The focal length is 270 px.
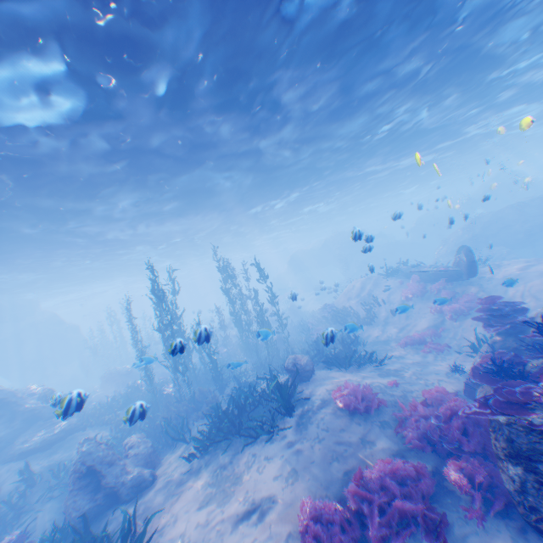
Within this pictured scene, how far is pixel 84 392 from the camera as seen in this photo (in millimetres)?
6996

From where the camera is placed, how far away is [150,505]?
8047 millimetres

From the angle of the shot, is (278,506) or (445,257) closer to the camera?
(278,506)

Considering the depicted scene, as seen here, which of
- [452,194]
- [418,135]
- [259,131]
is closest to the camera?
[259,131]

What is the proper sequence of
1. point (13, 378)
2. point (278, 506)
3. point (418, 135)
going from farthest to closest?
1. point (13, 378)
2. point (418, 135)
3. point (278, 506)

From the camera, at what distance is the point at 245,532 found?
236 inches

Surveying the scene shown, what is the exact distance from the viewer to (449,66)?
12625 millimetres

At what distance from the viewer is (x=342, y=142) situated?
56.9 feet

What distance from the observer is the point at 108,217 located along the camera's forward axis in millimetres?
17969

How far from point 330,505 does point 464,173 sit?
5203 centimetres

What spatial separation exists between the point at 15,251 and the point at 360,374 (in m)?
23.5

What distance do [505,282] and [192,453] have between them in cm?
1317

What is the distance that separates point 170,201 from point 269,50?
12096 millimetres

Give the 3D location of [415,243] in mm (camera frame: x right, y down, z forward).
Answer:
(21502, -4123, 40594)

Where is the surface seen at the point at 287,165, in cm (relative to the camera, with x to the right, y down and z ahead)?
(106, -718, 1831)

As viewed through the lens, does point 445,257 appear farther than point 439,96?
Yes

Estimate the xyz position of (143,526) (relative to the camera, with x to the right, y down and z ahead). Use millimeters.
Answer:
(-3103, 6196, 6598)

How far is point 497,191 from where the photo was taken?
122 feet

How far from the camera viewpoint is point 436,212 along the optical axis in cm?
4122

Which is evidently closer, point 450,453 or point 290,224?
point 450,453

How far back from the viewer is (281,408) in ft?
32.7

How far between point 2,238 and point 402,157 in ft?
99.6

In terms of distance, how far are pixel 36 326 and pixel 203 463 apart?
121ft
